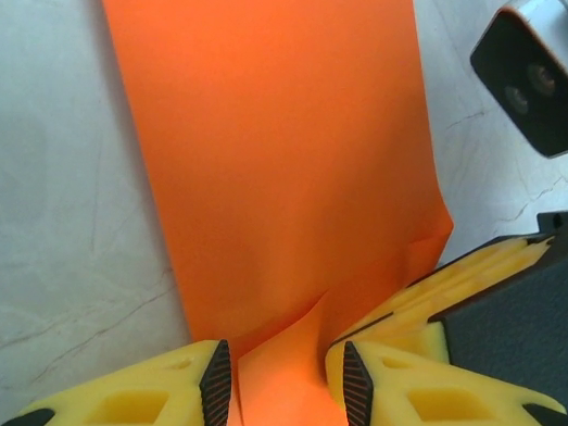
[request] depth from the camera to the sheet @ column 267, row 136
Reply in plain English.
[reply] In camera coordinates, the sheet @ column 267, row 136 has a depth of 4 inches.
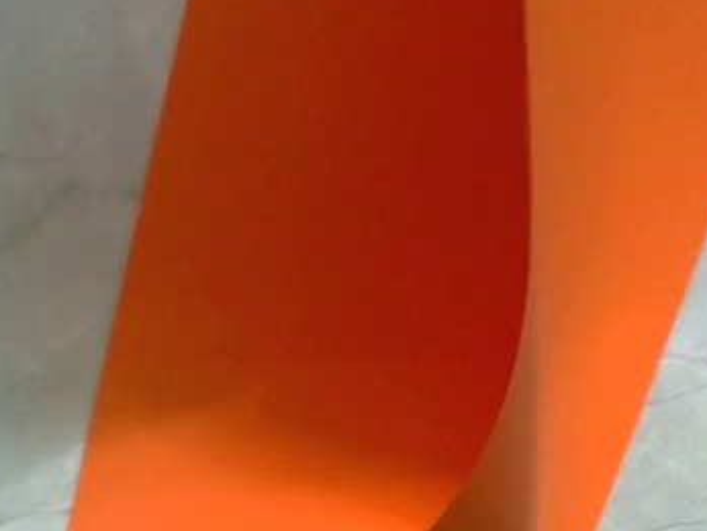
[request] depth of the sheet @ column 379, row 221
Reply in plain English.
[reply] In camera coordinates, the sheet @ column 379, row 221 has a depth of 5 inches.
